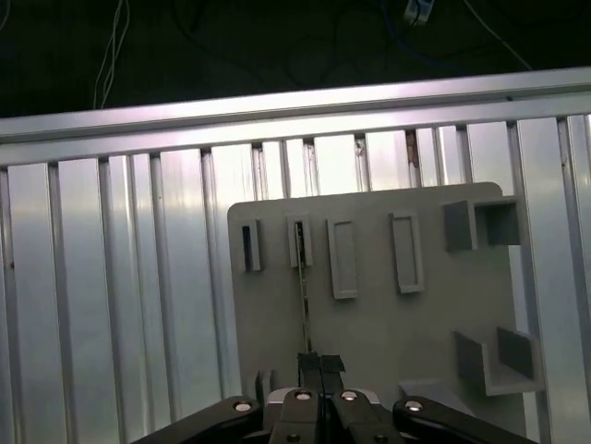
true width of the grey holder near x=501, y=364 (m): 0.053
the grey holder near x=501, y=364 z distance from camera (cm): 26.2
